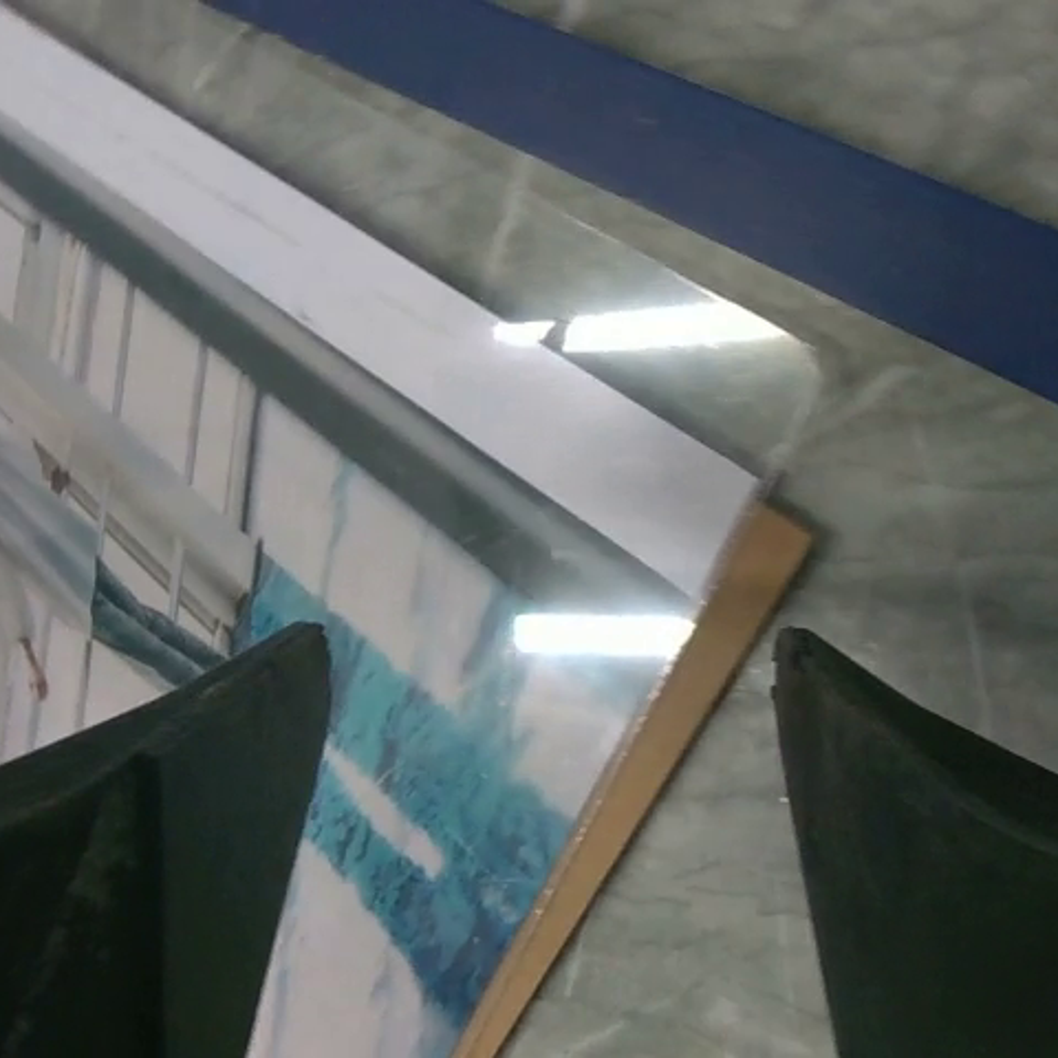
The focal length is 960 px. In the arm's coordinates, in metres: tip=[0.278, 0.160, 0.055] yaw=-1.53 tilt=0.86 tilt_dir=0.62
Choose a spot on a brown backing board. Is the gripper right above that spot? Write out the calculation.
Brown backing board: pixel (765, 549)
Going straight down, the gripper lands at: (665, 593)
Error right in the image: about 0.019 m
Error up in the image: about 0.010 m
Image right, in the arm's axes = (cos(yaw), sin(yaw)) = (cos(-1.53), sin(-1.53)) = (0.041, -0.999)
Image up, in the arm's axes = (-sin(yaw), cos(yaw)) = (0.999, 0.041)
Move = error right * image right + error up * image up = 0.019 * (0.041, -0.999) + 0.010 * (0.999, 0.041) = (0.011, -0.019) m
Goal = tip + move = (0.278, 0.160) + (0.011, -0.019) = (0.289, 0.141) m
Length of the move = sqrt(0.011^2 + (-0.019)^2) = 0.022 m
Lined up (within 0.02 m)? 0.022 >= 0.02, so no
